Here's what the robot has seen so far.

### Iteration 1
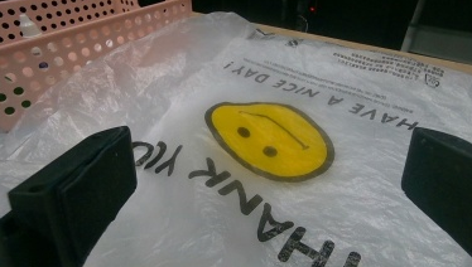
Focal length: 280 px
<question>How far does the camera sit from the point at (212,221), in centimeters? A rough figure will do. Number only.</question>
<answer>18</answer>
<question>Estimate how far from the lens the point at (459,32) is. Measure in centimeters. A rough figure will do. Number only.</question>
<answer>127</answer>
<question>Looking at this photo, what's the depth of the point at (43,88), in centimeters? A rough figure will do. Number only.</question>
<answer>29</answer>

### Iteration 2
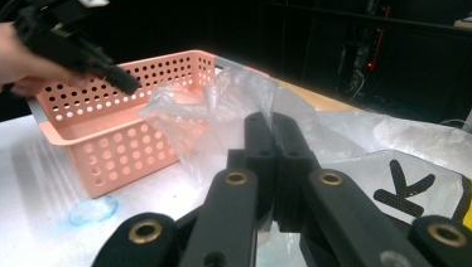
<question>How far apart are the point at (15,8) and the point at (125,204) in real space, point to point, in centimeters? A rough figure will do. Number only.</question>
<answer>24</answer>
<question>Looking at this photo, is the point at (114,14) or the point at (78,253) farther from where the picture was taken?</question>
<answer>point at (114,14)</answer>
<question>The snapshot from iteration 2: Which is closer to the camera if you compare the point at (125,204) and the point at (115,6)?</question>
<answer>point at (125,204)</answer>
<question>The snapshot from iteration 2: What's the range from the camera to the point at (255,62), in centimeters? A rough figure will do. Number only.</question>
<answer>144</answer>
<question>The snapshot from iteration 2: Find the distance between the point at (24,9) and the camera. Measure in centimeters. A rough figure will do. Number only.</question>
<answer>28</answer>
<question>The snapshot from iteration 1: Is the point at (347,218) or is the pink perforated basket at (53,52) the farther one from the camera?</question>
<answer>pink perforated basket at (53,52)</answer>
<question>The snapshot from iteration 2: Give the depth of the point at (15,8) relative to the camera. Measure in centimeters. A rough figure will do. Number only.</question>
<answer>29</answer>
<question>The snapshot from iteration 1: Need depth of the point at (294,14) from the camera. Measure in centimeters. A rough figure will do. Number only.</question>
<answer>190</answer>
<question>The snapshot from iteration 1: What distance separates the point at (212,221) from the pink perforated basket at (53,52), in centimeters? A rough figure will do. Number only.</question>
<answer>24</answer>
